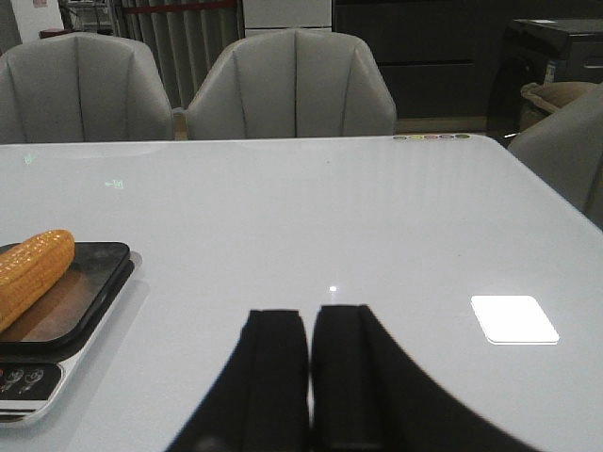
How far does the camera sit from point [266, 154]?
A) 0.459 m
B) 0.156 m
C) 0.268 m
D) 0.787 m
D) 0.787 m
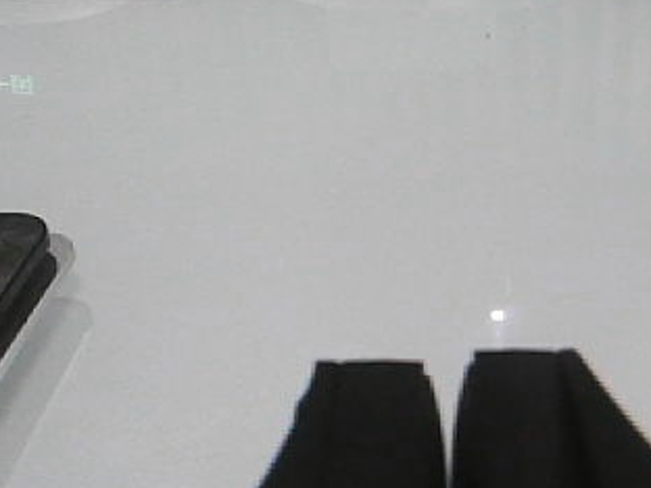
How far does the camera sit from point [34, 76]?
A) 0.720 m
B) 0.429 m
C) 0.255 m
A) 0.720 m
